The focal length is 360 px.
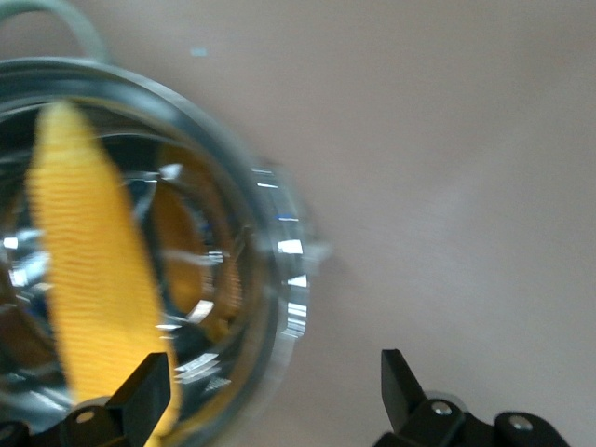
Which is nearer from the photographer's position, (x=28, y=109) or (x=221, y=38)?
(x=28, y=109)

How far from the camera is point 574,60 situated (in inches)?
11.98

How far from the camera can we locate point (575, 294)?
33.0cm

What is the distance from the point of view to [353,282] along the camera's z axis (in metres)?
0.33

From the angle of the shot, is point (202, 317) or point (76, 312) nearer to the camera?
point (76, 312)

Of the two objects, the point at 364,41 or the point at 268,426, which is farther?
the point at 268,426

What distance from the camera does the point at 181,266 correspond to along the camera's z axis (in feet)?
1.01

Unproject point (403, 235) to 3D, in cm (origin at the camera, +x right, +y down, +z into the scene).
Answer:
(9.2, 0.9, 32.1)

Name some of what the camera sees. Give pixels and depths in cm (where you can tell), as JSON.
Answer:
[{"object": "corn", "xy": [88, 289], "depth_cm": 22.4}, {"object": "pot", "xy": [265, 279]}]

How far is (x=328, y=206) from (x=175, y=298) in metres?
0.16

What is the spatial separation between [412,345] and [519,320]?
0.10 metres

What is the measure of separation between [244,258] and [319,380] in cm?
14.1

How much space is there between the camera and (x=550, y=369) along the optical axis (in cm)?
33.9

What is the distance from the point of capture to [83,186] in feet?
0.73

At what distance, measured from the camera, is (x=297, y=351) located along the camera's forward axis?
0.33 meters

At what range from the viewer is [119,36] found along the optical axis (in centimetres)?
29.8

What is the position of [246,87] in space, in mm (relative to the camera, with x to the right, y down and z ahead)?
(-46, -117, 304)

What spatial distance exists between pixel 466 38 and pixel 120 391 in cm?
34.4
